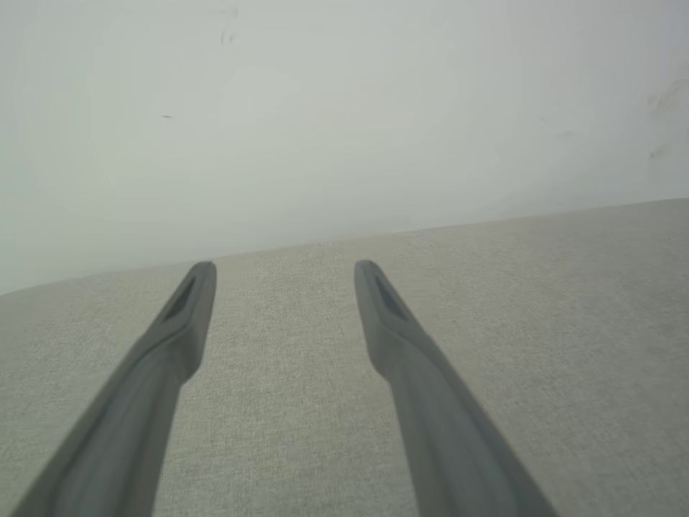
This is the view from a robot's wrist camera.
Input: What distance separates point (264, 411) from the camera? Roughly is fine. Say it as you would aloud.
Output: two hundred thirty-two millimetres
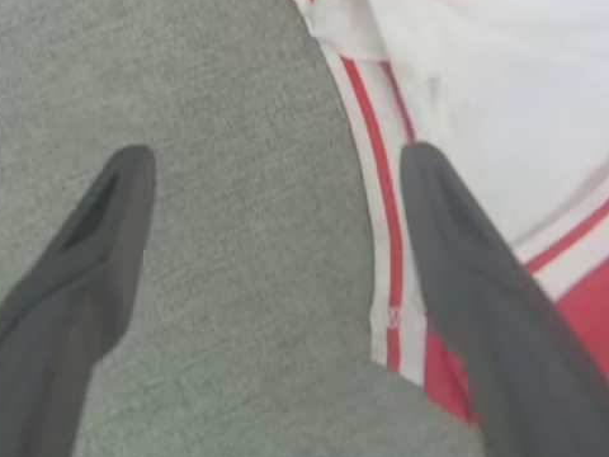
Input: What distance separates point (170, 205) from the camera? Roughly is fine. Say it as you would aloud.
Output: one hundred ninety millimetres
